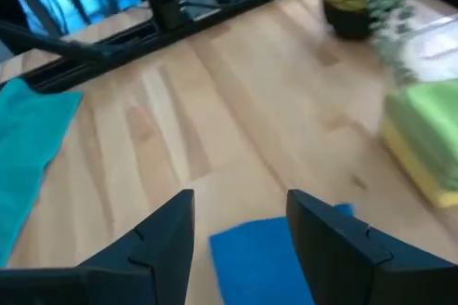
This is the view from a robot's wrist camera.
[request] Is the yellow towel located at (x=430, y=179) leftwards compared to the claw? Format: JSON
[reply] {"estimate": false}
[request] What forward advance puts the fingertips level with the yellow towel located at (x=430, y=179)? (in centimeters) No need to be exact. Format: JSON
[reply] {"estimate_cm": 14}
